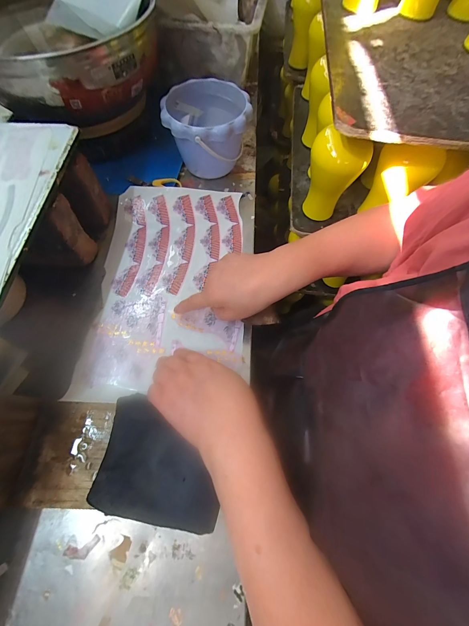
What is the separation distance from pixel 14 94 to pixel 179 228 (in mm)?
291

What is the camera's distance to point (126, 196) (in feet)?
1.605

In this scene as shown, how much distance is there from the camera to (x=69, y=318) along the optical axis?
40.7 centimetres

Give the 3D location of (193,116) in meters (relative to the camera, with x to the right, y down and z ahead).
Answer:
(-0.078, -0.371, 0.494)

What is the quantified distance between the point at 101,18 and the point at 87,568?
81.2cm

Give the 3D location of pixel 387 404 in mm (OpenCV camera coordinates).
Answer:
(107, 64, 183)

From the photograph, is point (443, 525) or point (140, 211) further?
point (140, 211)

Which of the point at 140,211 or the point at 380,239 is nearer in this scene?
the point at 380,239

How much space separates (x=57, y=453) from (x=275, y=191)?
1.072 m

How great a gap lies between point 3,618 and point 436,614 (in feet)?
1.327

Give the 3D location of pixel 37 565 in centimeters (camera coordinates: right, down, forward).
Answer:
(-21.8, 27.9, 28.9)

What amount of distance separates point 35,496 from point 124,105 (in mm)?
585

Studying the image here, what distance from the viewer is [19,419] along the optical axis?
0.293 metres

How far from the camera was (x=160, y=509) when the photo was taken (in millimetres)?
259

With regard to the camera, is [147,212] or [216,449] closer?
[216,449]

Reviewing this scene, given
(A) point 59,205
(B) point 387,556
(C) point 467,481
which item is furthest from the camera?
(A) point 59,205

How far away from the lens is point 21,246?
303mm

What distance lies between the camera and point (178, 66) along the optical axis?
60.1cm

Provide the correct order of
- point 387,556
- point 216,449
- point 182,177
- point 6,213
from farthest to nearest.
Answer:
point 182,177, point 6,213, point 216,449, point 387,556

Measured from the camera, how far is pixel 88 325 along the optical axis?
0.401 metres

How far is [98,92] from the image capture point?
393 millimetres

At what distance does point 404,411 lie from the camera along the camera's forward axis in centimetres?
17.2

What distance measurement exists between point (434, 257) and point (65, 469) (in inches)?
17.05
